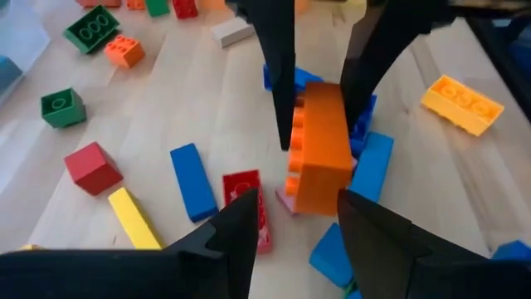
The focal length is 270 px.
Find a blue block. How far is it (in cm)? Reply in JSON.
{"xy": [196, 189], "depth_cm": 23.0}
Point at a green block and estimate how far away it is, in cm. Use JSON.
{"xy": [89, 33], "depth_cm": 34.9}
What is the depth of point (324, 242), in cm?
18.8
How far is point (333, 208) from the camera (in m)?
0.113
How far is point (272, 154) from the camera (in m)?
0.263
